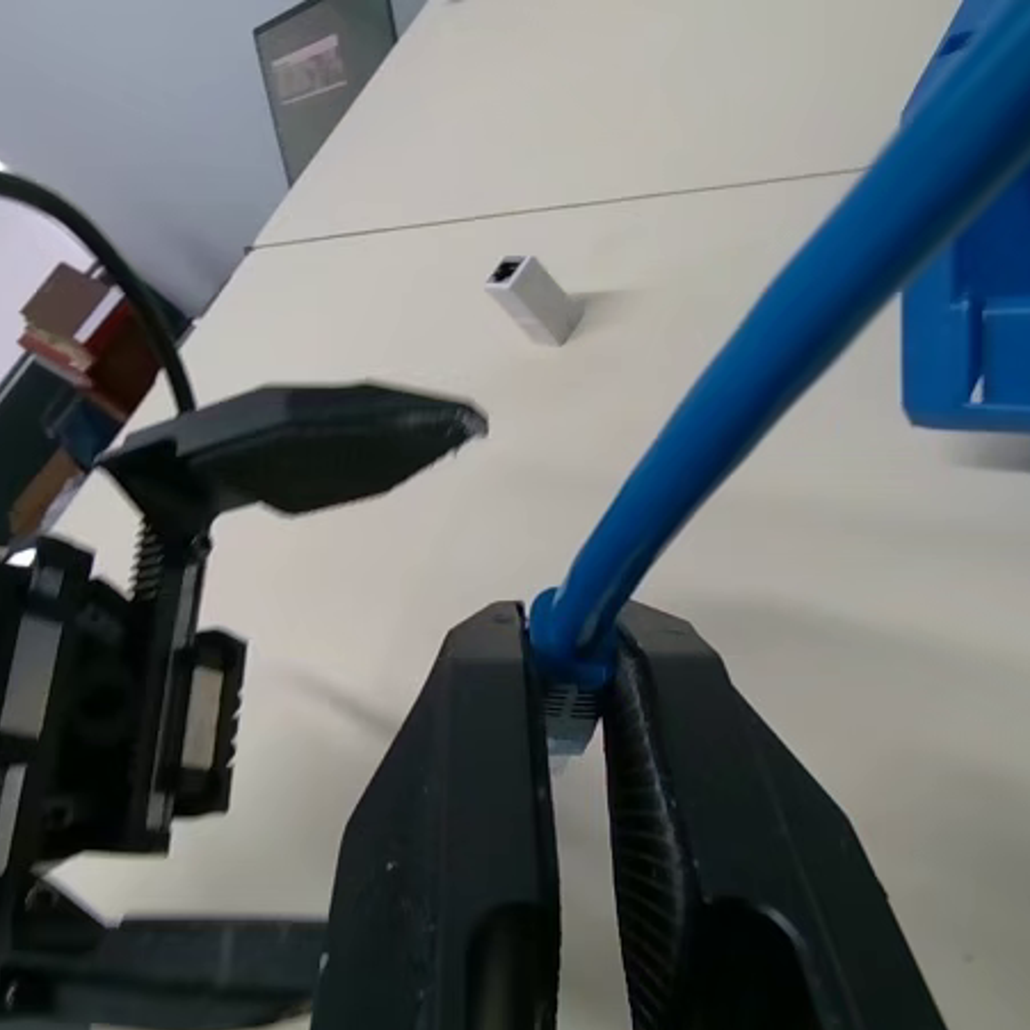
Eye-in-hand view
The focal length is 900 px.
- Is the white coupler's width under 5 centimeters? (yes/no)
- yes
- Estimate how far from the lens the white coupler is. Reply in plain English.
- Depth: 33.1 centimeters.
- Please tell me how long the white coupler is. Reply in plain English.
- I'd say 3.9 centimeters.
